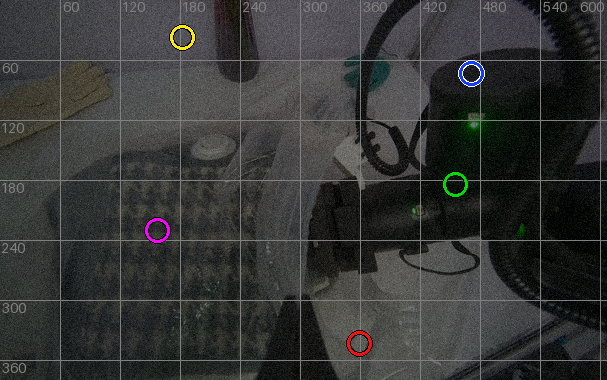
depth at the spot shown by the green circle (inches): 6
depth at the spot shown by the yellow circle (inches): 19
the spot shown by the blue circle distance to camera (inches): 5
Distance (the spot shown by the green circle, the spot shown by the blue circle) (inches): 3
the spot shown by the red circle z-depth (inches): 13
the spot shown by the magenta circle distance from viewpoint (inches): 9
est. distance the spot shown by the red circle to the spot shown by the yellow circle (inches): 27
